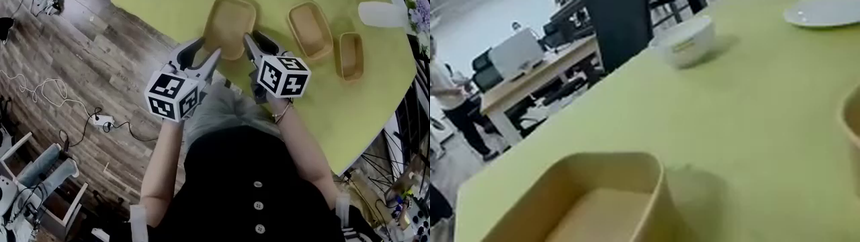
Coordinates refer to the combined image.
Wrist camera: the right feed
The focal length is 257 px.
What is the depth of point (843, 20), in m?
0.23
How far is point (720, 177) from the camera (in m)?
0.17
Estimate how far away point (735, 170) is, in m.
0.17
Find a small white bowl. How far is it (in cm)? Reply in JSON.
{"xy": [684, 43], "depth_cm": 32.1}
